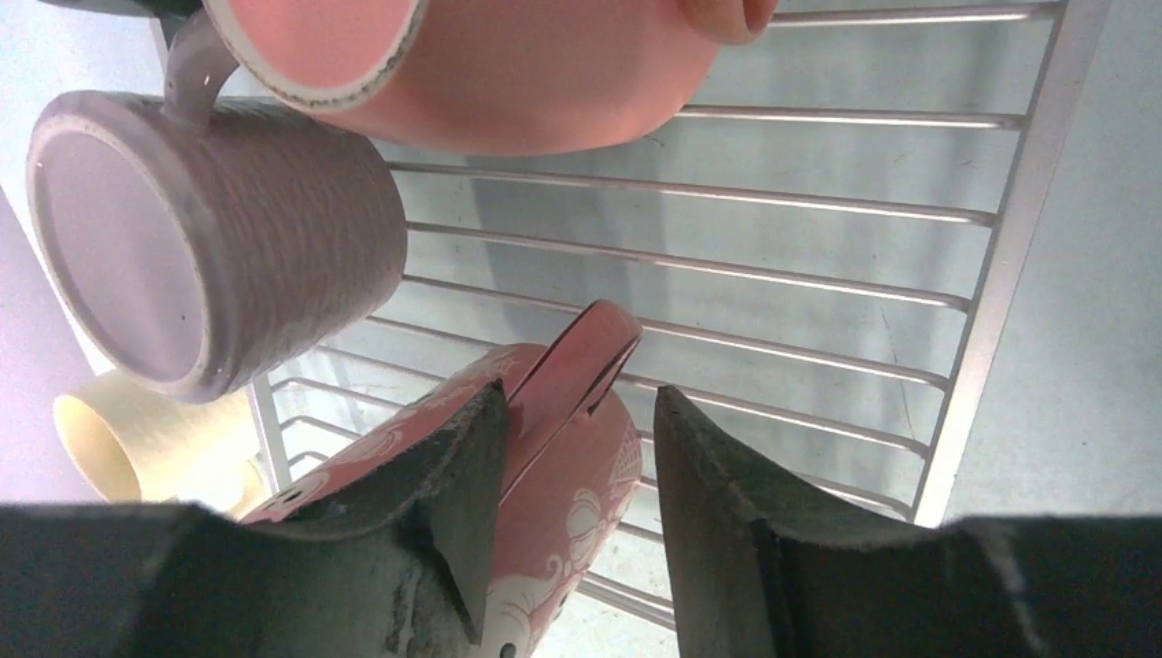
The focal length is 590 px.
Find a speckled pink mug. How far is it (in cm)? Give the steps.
Location: (219, 206)
Edge pixels: (145, 96), (296, 354)
Span in pixels = sqrt((296 - 145)**2 + (354 - 96)**2) = 299 px
Actual span ~ 9.0 cm
Depth = focal length * actual span / span in pixels = 590 * 9.0 / 299 = 17.8 cm
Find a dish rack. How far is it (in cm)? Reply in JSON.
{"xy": [821, 294], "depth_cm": 22.0}
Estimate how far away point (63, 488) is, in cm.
58.3
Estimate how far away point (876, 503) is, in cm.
23.9
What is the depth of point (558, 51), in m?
0.10
